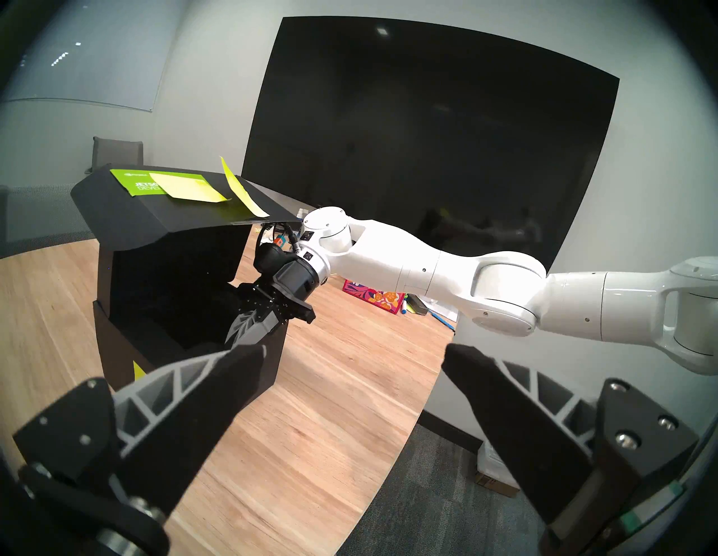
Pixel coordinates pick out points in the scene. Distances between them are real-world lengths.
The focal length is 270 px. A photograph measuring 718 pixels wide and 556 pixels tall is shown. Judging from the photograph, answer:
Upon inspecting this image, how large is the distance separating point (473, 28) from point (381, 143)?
0.680 meters

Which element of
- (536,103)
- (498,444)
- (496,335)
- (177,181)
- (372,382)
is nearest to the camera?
(498,444)

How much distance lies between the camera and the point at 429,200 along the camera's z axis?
3.782ft

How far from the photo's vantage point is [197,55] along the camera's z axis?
1717 millimetres

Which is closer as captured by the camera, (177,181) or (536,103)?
(177,181)

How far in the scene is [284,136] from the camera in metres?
1.396

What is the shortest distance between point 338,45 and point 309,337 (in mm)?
1363

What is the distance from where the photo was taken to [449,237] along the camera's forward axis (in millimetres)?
1146

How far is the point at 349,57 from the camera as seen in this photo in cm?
117.0

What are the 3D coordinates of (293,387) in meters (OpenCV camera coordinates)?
(-0.128, 0.225, 0.536)

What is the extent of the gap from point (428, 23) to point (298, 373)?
4.705 feet

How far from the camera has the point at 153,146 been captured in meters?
2.112

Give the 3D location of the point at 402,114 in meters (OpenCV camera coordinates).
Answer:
(0.198, -0.700, 1.129)

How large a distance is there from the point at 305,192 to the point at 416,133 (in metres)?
0.621

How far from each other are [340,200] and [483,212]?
65.5 cm

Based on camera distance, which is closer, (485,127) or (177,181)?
(177,181)

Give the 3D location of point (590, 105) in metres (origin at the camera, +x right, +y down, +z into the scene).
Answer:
(0.874, -0.640, 0.812)

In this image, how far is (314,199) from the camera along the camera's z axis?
1.396 metres

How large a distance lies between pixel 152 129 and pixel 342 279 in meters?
2.362

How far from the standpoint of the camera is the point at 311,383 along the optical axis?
1.846 feet

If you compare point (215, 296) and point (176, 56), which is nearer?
point (215, 296)

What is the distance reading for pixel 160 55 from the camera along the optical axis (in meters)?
1.818

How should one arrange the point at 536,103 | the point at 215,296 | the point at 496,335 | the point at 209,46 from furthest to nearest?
the point at 209,46, the point at 496,335, the point at 536,103, the point at 215,296
